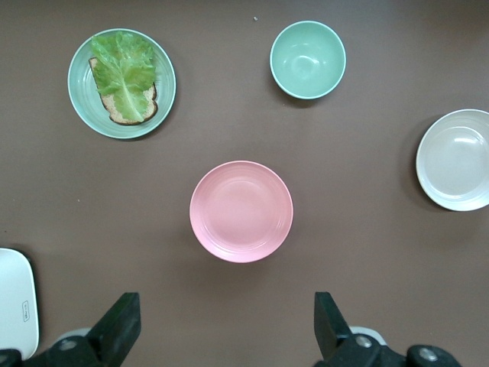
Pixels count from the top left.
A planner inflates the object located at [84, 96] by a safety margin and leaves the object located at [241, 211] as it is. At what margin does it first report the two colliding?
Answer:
13 cm.
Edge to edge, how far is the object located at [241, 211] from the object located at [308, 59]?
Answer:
14 cm.
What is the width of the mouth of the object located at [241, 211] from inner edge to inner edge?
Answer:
18 cm.
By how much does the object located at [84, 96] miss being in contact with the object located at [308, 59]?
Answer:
18 cm.
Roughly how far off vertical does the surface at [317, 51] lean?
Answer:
73 deg.
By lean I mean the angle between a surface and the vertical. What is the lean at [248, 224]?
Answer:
89 deg.
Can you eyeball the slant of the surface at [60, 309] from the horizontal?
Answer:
0 deg.
